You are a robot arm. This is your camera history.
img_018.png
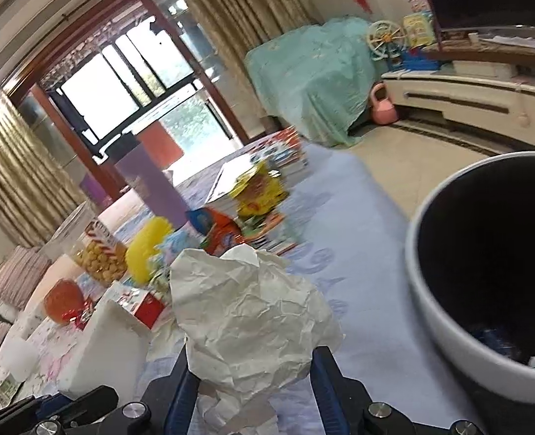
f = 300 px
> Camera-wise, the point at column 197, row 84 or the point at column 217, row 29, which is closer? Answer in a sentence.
That would be the point at column 217, row 29.
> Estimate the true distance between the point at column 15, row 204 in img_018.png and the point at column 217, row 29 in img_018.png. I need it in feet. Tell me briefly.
roughly 6.8 ft
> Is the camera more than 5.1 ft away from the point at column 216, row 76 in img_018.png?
Yep
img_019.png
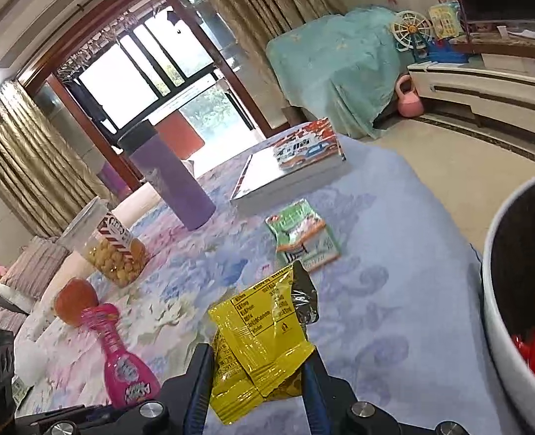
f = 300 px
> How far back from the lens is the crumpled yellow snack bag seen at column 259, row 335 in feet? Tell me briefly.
Estimated at 0.4 ft.
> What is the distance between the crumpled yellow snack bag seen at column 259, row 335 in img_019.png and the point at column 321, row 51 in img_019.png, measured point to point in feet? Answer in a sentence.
It comes to 6.3 ft.
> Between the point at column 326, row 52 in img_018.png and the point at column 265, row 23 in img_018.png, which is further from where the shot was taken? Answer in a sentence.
I think the point at column 265, row 23 in img_018.png.
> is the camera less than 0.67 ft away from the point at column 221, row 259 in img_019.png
Nope
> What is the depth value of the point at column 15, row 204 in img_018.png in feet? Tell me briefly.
6.1 ft or so.
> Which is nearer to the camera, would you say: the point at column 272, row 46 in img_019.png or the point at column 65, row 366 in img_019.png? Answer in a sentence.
The closer one is the point at column 65, row 366 in img_019.png.
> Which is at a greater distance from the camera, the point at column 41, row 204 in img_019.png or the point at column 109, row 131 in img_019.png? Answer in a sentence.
The point at column 109, row 131 in img_019.png sits farther back.
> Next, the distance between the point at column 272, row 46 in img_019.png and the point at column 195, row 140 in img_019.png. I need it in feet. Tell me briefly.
Around 5.4 ft, point to point.
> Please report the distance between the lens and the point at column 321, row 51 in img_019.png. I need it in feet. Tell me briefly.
Depth: 5.4 ft.
